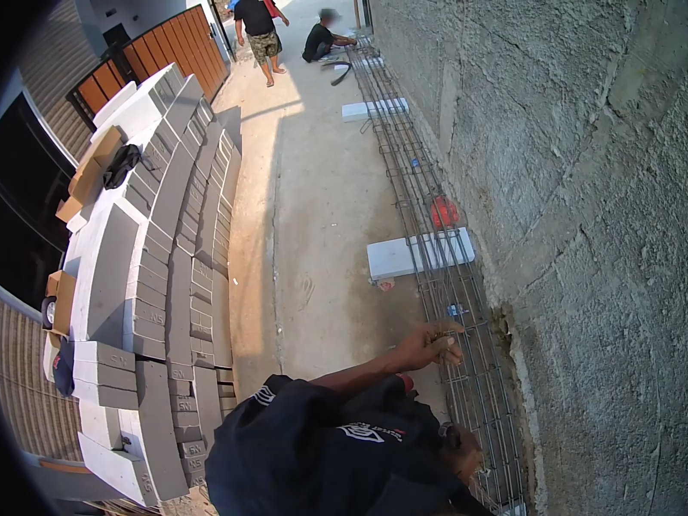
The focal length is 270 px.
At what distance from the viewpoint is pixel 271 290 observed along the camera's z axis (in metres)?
1.634

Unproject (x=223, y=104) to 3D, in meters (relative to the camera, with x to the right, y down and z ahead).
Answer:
(-1.690, -2.013, 2.862)

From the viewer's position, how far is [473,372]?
1.086 meters

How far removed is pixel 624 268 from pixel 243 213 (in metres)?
2.170

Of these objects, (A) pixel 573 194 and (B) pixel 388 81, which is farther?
(B) pixel 388 81

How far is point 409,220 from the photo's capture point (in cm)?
154.4

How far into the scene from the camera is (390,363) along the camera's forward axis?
39.6cm

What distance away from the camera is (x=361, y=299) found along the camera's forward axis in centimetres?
150.1

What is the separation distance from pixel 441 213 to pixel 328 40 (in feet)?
8.960

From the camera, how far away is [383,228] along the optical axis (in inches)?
64.37

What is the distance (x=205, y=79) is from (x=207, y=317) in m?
3.046

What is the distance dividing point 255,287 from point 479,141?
1.547 metres

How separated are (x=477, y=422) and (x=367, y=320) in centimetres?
81.0

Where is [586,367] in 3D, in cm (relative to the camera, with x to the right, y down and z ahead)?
(74.8, 35.7, 51.8)

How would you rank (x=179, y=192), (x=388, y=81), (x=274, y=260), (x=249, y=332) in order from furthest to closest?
(x=388, y=81) → (x=274, y=260) → (x=249, y=332) → (x=179, y=192)

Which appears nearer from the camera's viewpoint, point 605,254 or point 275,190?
point 605,254

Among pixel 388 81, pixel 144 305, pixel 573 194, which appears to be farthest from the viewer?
pixel 388 81

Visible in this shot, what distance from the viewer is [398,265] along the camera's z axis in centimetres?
146.4

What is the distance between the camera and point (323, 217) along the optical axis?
179.6 centimetres

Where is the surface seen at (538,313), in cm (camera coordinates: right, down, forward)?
(76.5, 22.7, 83.0)

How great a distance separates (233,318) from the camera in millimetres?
1599

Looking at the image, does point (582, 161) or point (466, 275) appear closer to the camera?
point (582, 161)

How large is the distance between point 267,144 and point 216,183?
2.417ft
